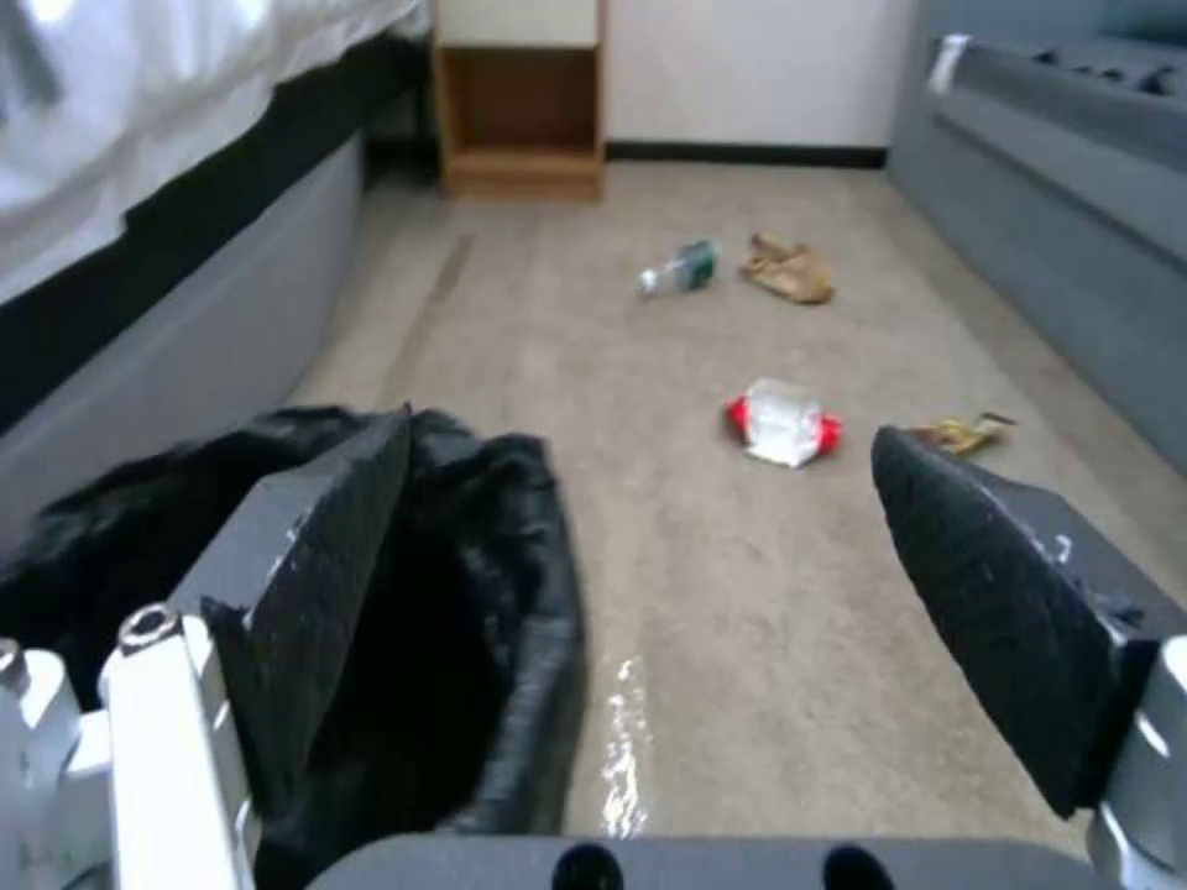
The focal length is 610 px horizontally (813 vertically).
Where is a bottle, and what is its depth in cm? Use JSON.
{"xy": [680, 268], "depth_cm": 113.4}
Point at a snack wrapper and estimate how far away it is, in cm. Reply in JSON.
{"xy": [966, 432], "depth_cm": 82.4}
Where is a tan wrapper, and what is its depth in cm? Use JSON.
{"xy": [788, 268], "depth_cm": 114.9}
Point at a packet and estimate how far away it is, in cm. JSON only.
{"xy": [784, 422], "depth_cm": 79.4}
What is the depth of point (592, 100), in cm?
165.4
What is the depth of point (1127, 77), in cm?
87.9
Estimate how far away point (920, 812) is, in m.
0.48
